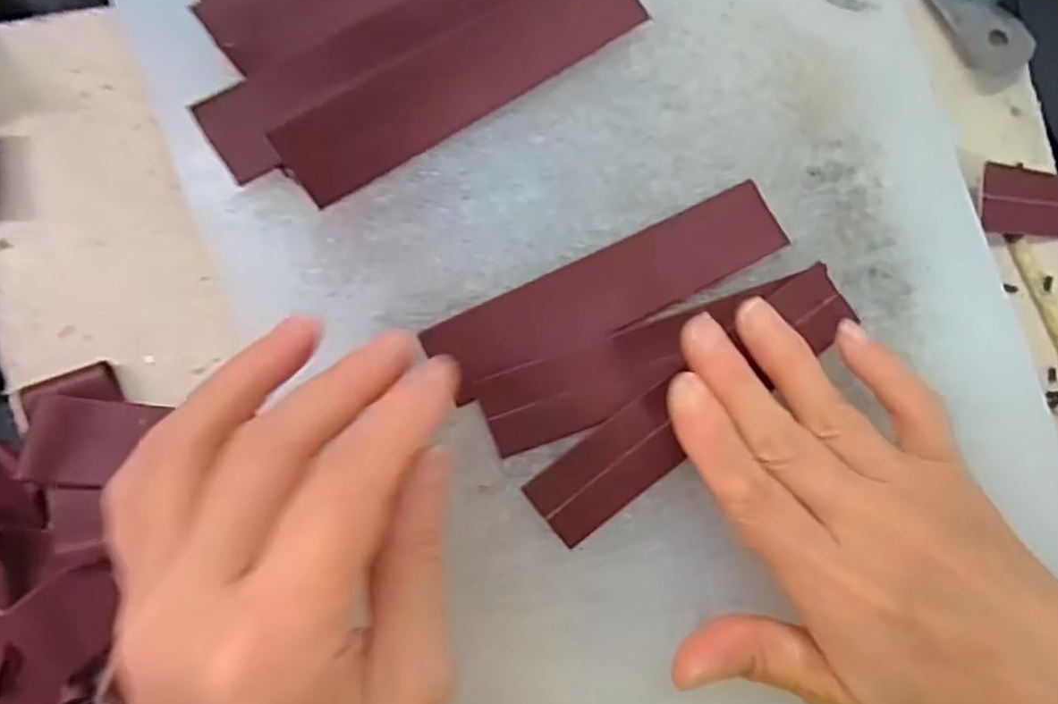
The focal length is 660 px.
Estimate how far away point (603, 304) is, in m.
0.216
